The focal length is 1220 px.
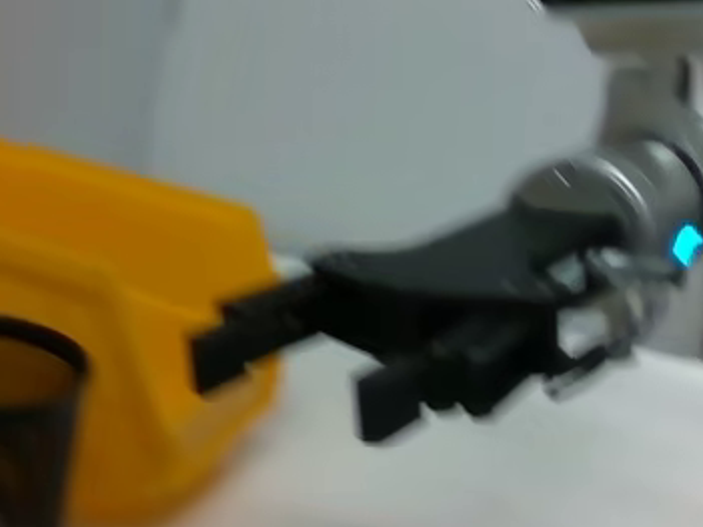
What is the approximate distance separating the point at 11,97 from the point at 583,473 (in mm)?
409

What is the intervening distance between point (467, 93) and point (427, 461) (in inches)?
13.63

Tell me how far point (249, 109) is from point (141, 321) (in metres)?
0.37

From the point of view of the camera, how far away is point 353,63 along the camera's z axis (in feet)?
3.02

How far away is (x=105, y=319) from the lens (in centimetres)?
47.5

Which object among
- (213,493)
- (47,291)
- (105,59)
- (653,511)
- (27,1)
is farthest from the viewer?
(105,59)

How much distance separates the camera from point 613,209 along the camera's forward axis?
41.0 centimetres

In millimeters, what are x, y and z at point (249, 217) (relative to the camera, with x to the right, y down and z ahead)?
(-50, -22, 592)

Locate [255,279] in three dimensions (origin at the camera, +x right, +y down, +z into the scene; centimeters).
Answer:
(-4.7, 0.8, 59.7)

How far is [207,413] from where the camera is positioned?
1.717 feet

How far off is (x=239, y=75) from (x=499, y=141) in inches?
8.23

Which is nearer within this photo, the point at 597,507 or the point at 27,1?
the point at 597,507

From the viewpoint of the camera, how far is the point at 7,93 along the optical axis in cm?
74.7

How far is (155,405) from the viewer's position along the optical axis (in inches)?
18.80

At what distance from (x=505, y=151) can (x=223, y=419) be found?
16.85 inches

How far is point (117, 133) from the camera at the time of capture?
921mm

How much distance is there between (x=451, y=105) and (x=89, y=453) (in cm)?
49.1

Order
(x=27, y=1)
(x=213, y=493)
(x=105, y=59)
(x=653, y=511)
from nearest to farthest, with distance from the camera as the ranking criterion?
(x=213, y=493), (x=653, y=511), (x=27, y=1), (x=105, y=59)

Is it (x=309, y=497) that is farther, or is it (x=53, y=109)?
(x=53, y=109)

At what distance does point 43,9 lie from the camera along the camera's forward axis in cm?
75.9

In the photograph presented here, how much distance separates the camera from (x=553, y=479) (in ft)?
2.16

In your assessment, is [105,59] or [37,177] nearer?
[37,177]

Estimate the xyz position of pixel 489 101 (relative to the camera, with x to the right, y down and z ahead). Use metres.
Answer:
(0.101, -0.119, 0.901)
